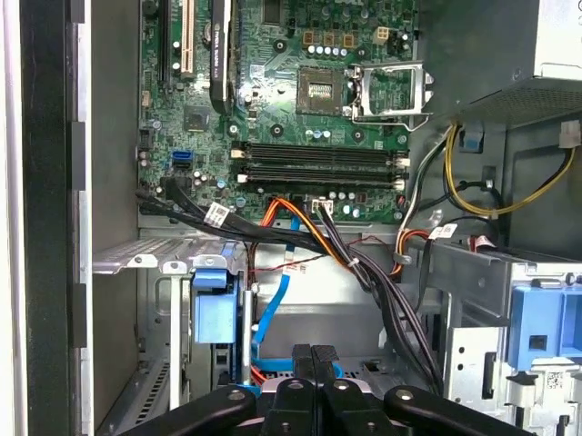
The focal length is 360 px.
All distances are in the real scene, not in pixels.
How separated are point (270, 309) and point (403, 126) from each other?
209 millimetres

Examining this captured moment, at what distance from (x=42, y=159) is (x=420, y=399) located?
18.0 cm

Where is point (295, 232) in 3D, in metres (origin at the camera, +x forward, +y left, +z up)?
(0.290, -0.005, -0.008)

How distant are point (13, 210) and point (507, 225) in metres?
0.390

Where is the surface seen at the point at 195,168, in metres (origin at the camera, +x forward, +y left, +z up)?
(0.321, 0.083, 0.049)

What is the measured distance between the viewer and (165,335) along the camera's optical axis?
0.343m

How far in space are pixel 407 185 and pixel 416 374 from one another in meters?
0.178

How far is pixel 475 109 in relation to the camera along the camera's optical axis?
277mm

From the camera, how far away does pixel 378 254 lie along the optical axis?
35.8cm

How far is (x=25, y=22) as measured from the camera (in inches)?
6.13

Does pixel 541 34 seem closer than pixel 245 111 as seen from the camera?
Yes

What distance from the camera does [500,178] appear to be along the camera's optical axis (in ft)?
1.202

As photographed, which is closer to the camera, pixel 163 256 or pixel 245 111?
pixel 163 256

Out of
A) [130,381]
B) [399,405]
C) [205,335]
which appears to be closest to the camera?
[399,405]

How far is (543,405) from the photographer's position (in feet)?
0.704

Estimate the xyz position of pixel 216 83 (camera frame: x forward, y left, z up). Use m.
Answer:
(0.253, 0.051, 0.099)

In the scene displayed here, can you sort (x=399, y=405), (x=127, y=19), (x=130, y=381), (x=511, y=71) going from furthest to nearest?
(x=130, y=381)
(x=127, y=19)
(x=511, y=71)
(x=399, y=405)

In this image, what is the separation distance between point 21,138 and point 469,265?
266 mm

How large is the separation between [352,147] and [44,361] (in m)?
0.278

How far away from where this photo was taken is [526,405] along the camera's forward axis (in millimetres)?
209

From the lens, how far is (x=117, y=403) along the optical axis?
26.2 cm

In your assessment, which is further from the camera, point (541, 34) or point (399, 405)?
point (541, 34)

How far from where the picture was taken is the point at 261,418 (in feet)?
0.349
